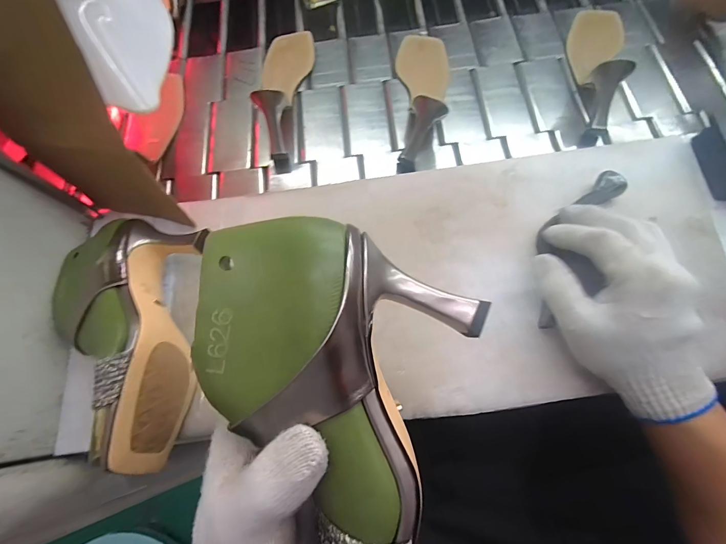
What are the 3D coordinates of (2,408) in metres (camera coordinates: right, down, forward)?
(-0.280, 0.107, 0.271)

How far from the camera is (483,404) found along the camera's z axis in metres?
0.31

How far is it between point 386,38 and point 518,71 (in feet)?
0.67

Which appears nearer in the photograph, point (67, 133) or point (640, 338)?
point (640, 338)

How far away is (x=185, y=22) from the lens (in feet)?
1.88

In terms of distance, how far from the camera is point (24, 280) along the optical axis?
0.30m

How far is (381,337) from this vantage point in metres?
0.33

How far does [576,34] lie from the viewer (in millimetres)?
513

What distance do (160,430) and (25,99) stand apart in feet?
0.91

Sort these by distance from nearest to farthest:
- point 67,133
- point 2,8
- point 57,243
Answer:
point 2,8 → point 67,133 → point 57,243

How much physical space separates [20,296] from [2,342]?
0.04m

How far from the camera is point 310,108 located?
49.7 cm

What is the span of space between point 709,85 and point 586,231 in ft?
1.43

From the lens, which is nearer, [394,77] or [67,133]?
[67,133]

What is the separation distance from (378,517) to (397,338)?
0.586ft

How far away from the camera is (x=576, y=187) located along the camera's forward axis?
36.7 cm

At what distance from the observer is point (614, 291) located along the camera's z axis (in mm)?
260

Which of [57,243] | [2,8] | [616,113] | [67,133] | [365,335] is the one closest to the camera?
[365,335]

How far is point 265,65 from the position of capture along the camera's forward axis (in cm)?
52.1

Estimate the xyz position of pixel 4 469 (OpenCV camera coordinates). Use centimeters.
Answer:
(-27.6, 15.2, 26.8)

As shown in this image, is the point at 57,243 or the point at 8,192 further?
the point at 57,243

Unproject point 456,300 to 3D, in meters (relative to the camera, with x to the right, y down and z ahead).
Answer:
(0.052, 0.016, 0.193)

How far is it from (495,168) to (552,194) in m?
0.07
